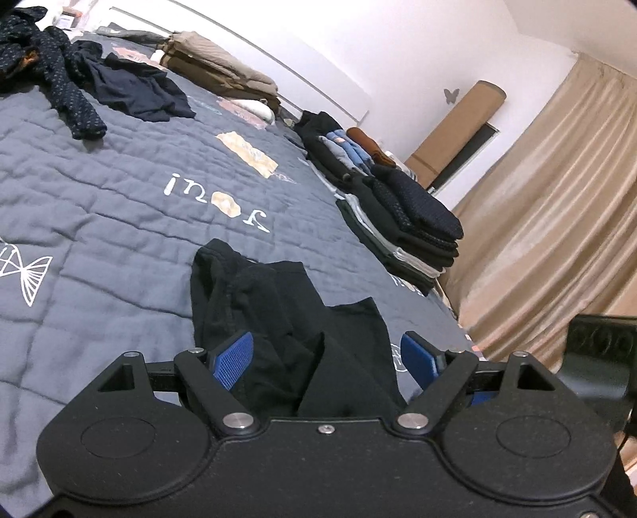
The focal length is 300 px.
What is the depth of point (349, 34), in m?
1.420
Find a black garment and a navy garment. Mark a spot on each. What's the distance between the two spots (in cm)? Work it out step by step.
Black garment: pixel (399, 268), depth ≈ 79.8 cm
Navy garment: pixel (423, 209), depth ≈ 76.3 cm
Difference in the image plane ≈ 17.0 cm
Depth difference = 79.8 - 76.3 = 3.5 cm
Total distance = √(difference in the image plane² + depth difference²) = √(17.0² + 3.5²) = 17.4 cm
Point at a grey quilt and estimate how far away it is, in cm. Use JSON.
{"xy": [104, 225], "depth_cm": 25.2}
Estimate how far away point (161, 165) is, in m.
0.415
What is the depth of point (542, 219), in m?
1.303
